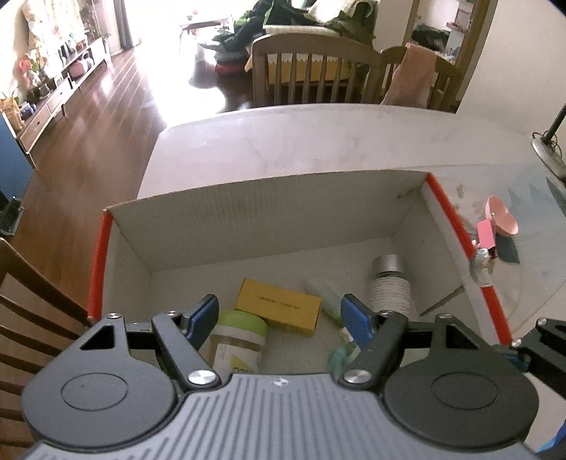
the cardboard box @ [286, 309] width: 3 cm
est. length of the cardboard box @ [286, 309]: 7 cm
